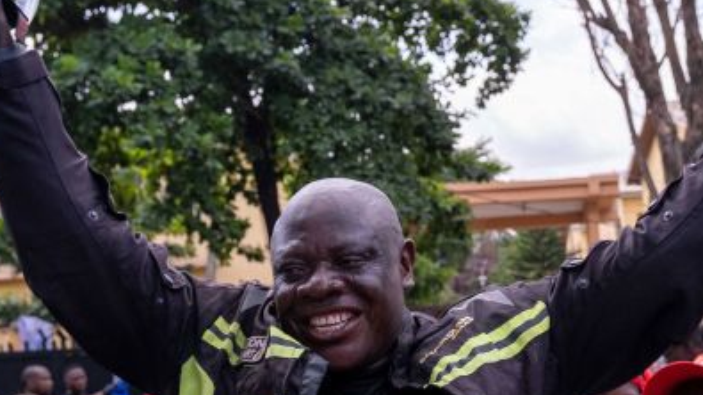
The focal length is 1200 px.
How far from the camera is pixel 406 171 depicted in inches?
540

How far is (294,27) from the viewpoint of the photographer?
13201 mm

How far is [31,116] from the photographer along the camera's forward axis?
84.3 inches

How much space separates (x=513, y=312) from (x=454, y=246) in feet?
45.3

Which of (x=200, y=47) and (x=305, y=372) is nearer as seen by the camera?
(x=305, y=372)

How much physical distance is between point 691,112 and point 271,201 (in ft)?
22.5

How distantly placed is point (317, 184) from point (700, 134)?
6986 mm

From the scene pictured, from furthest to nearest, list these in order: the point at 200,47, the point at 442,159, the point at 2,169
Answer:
the point at 442,159
the point at 200,47
the point at 2,169

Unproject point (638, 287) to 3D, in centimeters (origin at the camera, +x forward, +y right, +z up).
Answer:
(214, 52, -16)

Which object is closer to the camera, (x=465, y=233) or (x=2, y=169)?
(x=2, y=169)

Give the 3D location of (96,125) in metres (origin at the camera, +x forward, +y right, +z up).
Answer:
(11.94, -2.52, 0.71)

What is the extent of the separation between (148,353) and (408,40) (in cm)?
1354

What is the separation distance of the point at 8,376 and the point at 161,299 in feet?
42.5

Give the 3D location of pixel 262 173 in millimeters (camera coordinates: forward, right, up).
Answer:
(14445, -1070, 288)

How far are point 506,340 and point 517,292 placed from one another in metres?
0.15

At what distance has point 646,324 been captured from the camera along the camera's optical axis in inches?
86.0

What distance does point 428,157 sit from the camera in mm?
14841

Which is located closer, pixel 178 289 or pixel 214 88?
pixel 178 289

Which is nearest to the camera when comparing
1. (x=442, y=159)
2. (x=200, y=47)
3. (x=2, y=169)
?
(x=2, y=169)

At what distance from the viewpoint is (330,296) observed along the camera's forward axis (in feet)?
7.22

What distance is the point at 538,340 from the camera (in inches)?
87.2

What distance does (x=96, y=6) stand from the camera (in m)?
13.2

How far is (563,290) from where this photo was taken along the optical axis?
7.38 ft
